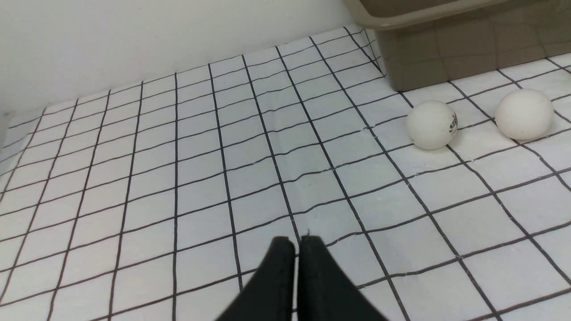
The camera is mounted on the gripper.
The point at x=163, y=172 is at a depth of 382 millimetres.
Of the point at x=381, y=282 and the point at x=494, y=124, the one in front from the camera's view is the point at x=381, y=282.
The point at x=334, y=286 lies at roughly 86 millimetres from the camera.
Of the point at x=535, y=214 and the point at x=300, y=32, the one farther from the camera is the point at x=300, y=32.
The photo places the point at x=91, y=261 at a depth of 315 millimetres.
